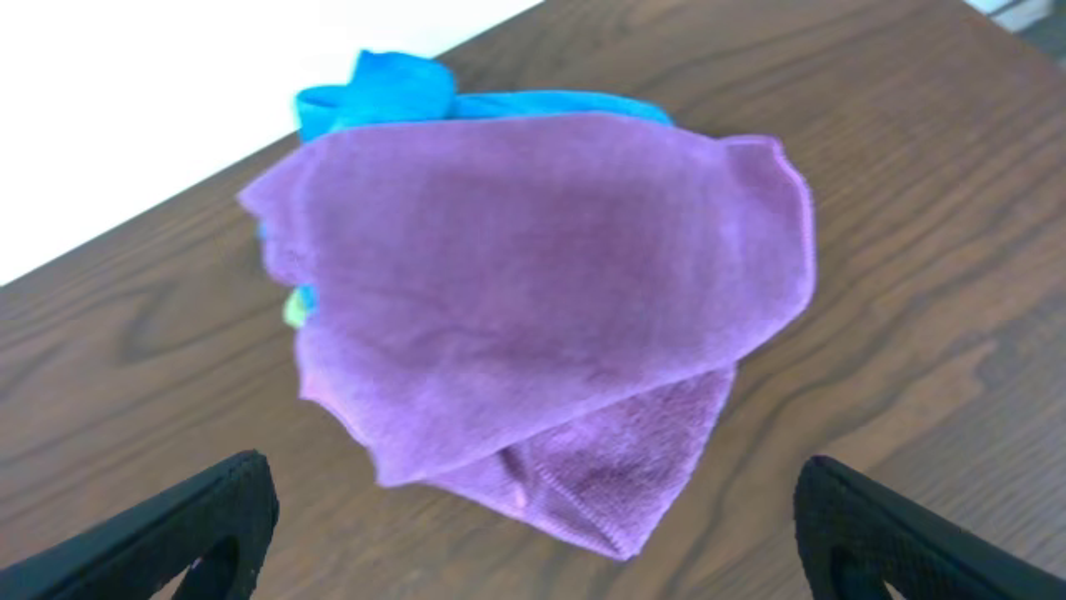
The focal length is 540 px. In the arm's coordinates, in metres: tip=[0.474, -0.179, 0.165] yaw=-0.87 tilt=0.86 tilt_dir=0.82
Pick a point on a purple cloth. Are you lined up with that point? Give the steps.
Purple cloth: pixel (553, 260)
Going straight down, the gripper lands at: (579, 524)
Offset right in the picture ≈ -0.005 m
Offset up in the picture ≈ 0.109 m
Picture right, in the arm's axes = (cos(yaw), sin(yaw)) = (cos(-0.87), sin(-0.87)) = (0.645, -0.764)
Picture up, in the arm's axes = (-sin(yaw), cos(yaw)) = (0.764, 0.645)
Move = offset right × picture right + offset up × picture up = -0.005 × (0.645, -0.764) + 0.109 × (0.764, 0.645) = (0.080, 0.074) m
Goal = tip + move = (0.474, -0.179) + (0.080, 0.074) = (0.554, -0.105) m
Distance to move = √(0.080² + 0.074²) = 0.109 m
Lined up (within 0.02 m)? 0.109 ≥ 0.02, so no
